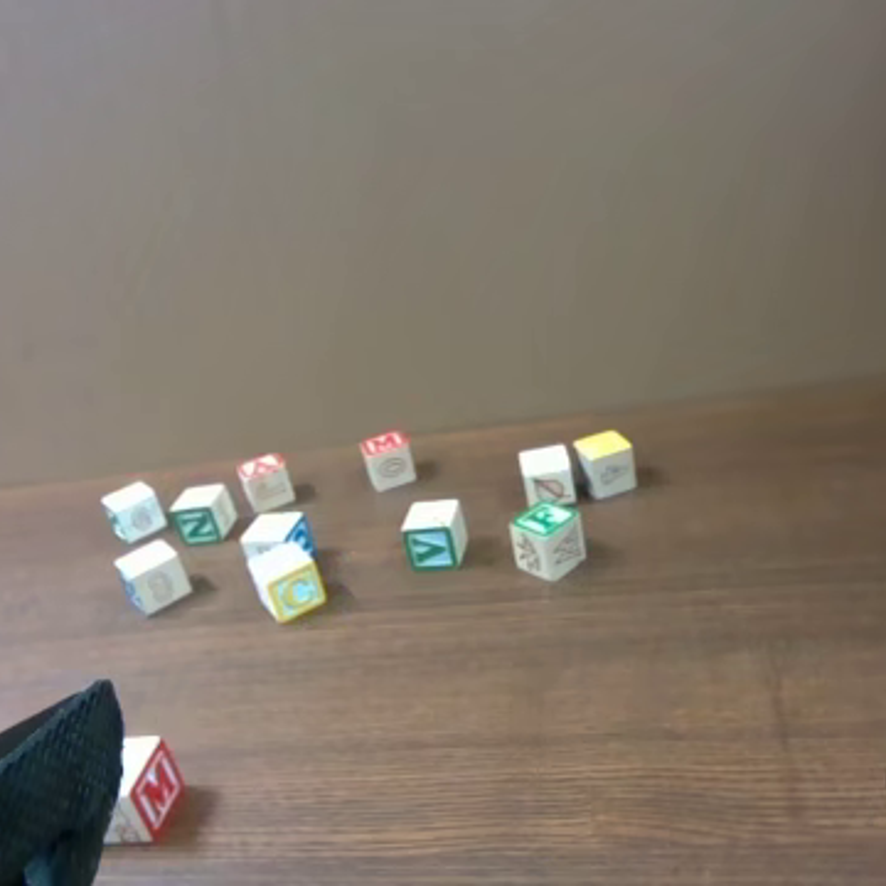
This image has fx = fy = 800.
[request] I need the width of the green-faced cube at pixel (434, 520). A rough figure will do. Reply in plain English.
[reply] A gripper closing on the green-faced cube at pixel (434, 520) needs an opening of about 4 cm.
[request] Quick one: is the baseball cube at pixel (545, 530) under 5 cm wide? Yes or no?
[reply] Yes.
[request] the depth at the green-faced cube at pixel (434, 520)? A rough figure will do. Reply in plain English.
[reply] The range from the camera to the green-faced cube at pixel (434, 520) is 46 cm.
